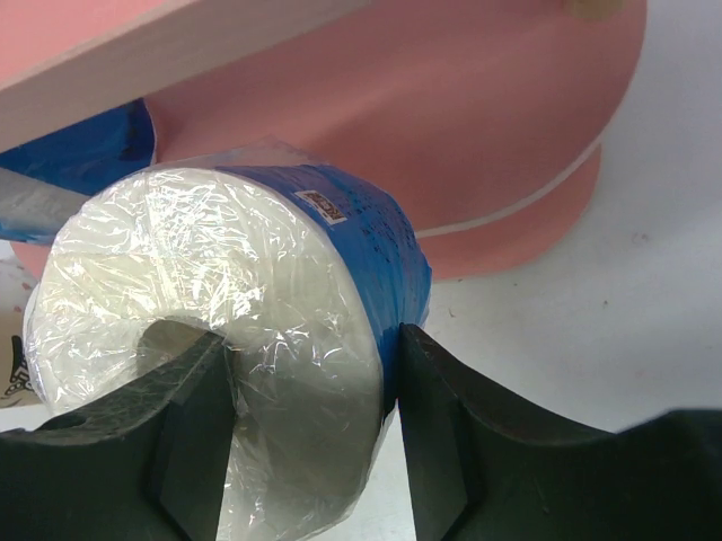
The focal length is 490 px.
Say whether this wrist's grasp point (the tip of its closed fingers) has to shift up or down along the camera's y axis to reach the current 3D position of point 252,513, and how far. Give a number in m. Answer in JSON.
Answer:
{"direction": "down", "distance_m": 0.047}

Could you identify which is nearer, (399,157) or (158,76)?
(158,76)

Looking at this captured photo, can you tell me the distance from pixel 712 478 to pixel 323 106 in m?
0.24

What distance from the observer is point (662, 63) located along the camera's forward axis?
1.231 feet

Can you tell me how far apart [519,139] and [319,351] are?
141 millimetres

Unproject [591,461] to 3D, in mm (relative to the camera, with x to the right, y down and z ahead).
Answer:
(21, 17, 45)

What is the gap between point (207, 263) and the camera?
0.404ft

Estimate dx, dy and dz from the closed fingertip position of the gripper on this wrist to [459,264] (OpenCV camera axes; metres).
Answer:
(0.089, -0.023, 0.234)

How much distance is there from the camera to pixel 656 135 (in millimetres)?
371

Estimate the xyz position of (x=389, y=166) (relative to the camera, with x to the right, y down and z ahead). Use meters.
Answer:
(0.013, -0.049, 0.230)

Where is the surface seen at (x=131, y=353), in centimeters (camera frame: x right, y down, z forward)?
(-6.4, 2.3, 13.2)

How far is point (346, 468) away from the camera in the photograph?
0.403 ft

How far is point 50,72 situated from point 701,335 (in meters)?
0.40

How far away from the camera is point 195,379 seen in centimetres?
9.3

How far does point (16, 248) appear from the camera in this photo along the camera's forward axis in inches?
12.09

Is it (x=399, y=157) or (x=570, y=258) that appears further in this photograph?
(x=570, y=258)

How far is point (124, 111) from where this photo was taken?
254mm

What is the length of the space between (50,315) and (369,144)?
0.15 metres

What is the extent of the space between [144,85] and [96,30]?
1.4 centimetres

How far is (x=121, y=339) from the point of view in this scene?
13.1 centimetres

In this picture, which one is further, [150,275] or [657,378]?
[657,378]

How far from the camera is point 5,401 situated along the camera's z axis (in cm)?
46.3

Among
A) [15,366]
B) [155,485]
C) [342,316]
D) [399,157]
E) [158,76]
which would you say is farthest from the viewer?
[15,366]

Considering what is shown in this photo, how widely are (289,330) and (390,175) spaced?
12.8 cm

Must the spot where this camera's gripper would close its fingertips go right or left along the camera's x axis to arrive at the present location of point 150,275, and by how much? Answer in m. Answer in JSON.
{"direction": "left", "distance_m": 0.043}

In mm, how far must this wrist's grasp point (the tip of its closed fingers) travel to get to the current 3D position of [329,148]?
122

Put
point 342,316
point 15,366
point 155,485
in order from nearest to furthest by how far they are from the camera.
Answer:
point 155,485, point 342,316, point 15,366
